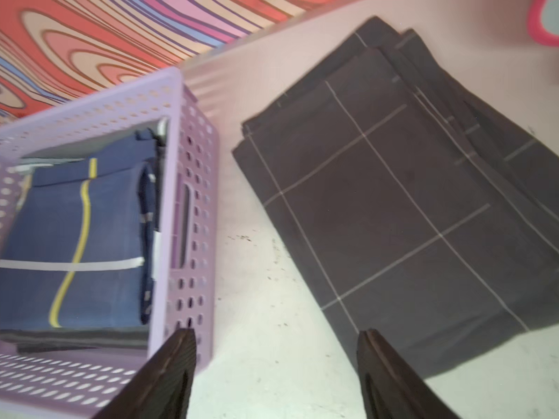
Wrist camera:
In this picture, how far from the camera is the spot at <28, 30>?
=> The spot at <28, 30> sits about 0.311 metres away.
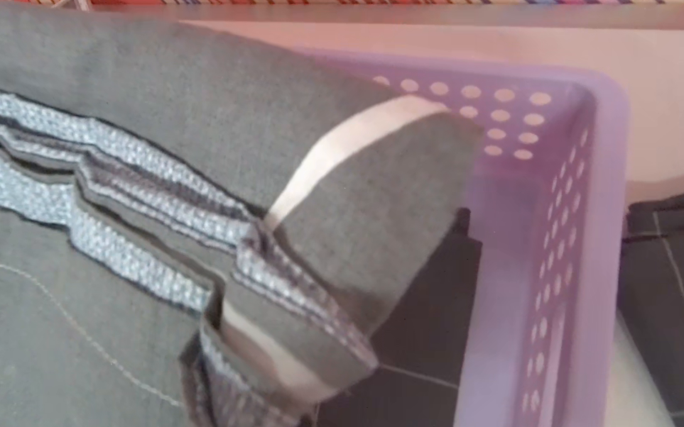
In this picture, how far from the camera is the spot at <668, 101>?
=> The spot at <668, 101> sits about 0.310 metres away.
